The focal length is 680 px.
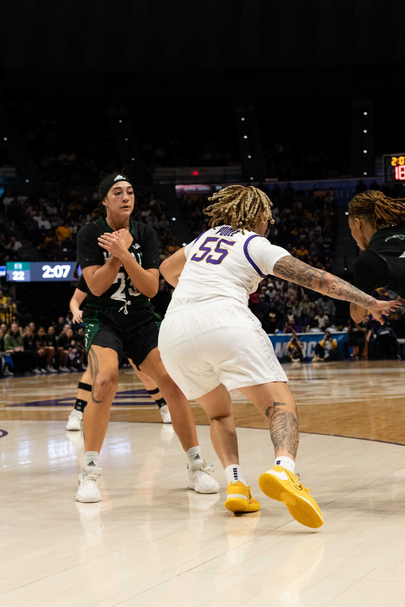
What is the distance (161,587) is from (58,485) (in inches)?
86.0

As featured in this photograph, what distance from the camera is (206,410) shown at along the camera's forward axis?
3.83 m

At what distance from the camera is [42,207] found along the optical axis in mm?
24828

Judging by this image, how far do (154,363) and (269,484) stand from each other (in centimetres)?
154

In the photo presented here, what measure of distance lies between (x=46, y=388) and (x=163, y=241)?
12.9 meters

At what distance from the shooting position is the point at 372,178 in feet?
88.4

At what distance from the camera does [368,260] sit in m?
3.62

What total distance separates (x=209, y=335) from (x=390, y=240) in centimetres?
115

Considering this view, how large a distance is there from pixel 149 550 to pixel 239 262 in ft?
4.82

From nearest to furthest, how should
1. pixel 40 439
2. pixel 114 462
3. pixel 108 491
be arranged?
pixel 108 491
pixel 114 462
pixel 40 439

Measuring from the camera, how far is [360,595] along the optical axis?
7.48 feet

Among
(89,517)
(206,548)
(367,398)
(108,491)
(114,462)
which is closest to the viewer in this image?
(206,548)

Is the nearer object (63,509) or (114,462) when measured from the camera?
(63,509)

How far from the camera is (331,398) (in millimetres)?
9195

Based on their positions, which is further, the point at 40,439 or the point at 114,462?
the point at 40,439

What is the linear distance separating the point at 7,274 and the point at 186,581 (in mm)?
19006

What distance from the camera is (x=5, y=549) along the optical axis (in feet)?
10.0

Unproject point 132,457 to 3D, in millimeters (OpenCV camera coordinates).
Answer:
(-560, 1227, 5398)

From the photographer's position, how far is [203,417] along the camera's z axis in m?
7.73

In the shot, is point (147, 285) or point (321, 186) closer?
point (147, 285)

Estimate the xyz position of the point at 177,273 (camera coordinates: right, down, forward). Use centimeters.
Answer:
(-14, -17, 385)

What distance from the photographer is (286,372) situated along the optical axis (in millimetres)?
14289

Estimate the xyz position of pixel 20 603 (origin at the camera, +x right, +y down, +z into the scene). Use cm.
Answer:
(-63, 104, 233)
